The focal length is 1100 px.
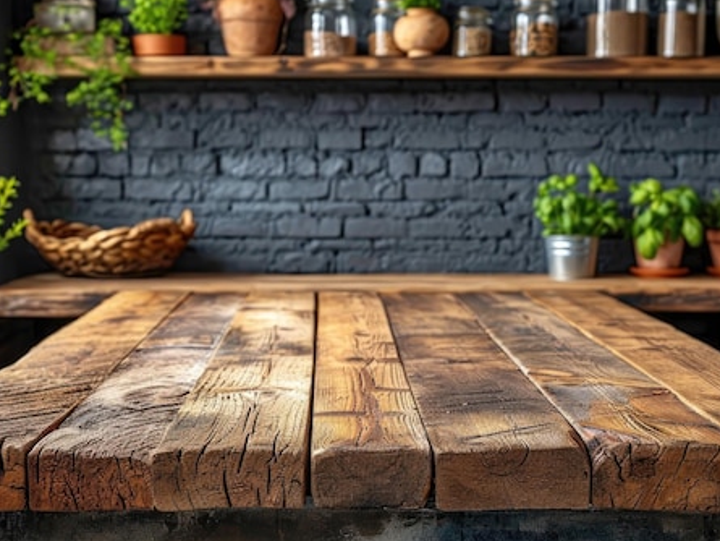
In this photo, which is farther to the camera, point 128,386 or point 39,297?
point 39,297

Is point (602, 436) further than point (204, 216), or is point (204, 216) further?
point (204, 216)

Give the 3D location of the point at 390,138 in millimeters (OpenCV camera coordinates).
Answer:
(104, -445, 3700)

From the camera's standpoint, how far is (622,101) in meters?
3.68

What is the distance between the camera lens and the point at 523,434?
1.28 meters

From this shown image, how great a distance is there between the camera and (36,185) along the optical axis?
12.1 feet

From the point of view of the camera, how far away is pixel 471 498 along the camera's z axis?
1.21 m

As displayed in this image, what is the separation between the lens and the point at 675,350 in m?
1.89

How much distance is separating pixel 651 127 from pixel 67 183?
1980 mm

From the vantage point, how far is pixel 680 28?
3.39 m

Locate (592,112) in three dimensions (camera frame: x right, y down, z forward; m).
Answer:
(0.78, -0.53, 3.68)

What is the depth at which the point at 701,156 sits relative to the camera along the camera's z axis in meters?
3.68

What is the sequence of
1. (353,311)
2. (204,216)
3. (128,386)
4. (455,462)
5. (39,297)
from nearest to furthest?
(455,462) → (128,386) → (353,311) → (39,297) → (204,216)

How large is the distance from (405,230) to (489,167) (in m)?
0.35

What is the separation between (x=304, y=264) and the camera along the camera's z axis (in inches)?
147

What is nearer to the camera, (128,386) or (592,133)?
(128,386)

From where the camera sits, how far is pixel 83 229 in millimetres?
3572

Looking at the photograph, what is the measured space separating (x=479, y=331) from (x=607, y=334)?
0.25 metres

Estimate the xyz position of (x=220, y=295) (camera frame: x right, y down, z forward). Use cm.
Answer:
(-37, 7, 288)

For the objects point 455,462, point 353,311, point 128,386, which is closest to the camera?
point 455,462

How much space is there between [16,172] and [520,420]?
2635mm

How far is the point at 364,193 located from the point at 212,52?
27.3 inches

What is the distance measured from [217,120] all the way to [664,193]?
4.86ft
